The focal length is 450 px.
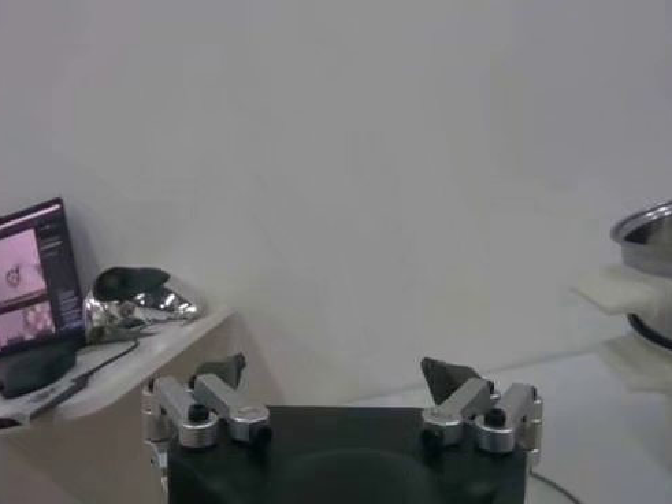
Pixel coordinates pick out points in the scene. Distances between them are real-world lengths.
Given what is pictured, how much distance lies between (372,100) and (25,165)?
0.632 meters

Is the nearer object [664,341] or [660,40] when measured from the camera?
[664,341]

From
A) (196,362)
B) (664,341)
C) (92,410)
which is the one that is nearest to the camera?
(664,341)

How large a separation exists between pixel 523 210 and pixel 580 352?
0.222 meters

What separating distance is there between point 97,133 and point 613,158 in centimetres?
80.4

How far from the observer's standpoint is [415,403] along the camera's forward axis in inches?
26.02

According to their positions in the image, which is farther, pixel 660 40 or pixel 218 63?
pixel 218 63

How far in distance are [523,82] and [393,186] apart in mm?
227

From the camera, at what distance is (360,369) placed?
727 millimetres

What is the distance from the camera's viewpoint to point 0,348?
2.554 feet

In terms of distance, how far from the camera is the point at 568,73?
2.043 ft

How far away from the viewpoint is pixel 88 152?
76.3cm

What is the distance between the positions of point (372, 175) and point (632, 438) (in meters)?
0.448

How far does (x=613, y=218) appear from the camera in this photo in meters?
0.637

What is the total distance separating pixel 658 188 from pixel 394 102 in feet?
1.237

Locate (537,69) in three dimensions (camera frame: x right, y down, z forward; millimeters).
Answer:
(276, -251, 629)

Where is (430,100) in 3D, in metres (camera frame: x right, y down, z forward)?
(0.136, -0.219, 0.658)

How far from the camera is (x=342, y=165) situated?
0.691m

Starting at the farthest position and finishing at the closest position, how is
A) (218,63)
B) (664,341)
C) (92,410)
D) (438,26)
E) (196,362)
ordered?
(196,362) → (218,63) → (438,26) → (92,410) → (664,341)

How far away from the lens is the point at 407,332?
707 millimetres

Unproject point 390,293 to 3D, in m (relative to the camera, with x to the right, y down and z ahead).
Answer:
(0.084, 0.065, 0.704)

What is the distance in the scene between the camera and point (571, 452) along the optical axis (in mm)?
468

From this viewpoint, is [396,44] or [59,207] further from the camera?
[59,207]
